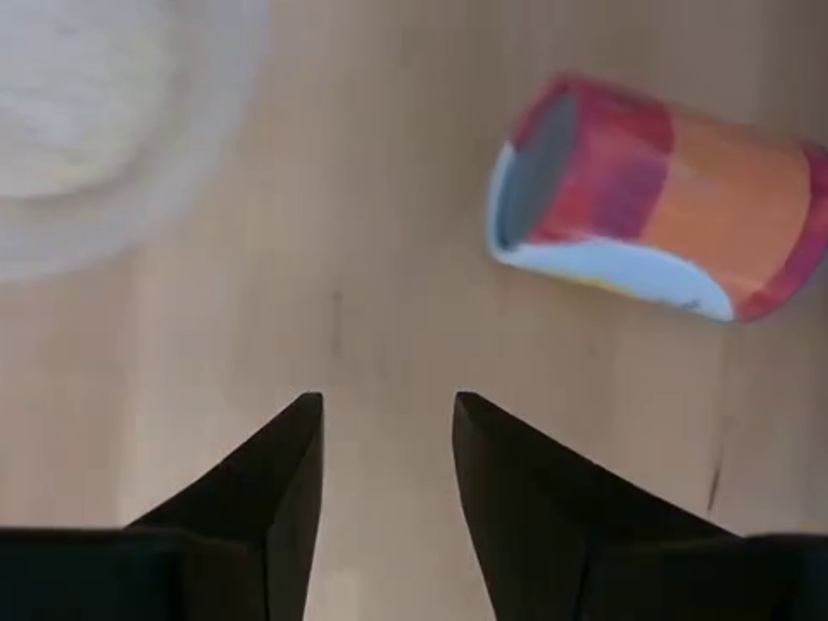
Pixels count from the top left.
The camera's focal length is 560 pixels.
To get the tool pointing straight at the can, which way do I go and by how much?
Options: 85 millimetres to the left and 30 millimetres up | 85 millimetres to the right and 30 millimetres down | 85 millimetres to the left and 30 millimetres down | 85 millimetres to the right and 30 millimetres up
-> 85 millimetres to the right and 30 millimetres up
Along the tool's pointing axis, how far past the tip is the can?
Options: 67 millimetres | 39 millimetres
-> 67 millimetres
